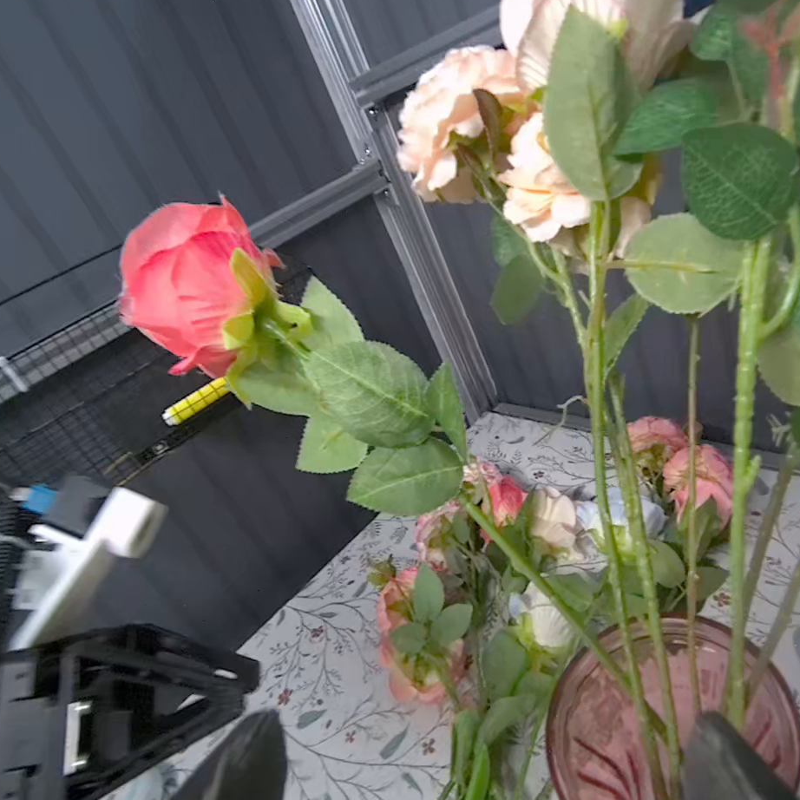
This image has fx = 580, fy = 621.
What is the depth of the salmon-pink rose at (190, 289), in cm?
23.9
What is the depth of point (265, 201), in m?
0.719
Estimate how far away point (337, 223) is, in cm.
78.6
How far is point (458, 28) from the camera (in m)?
0.604
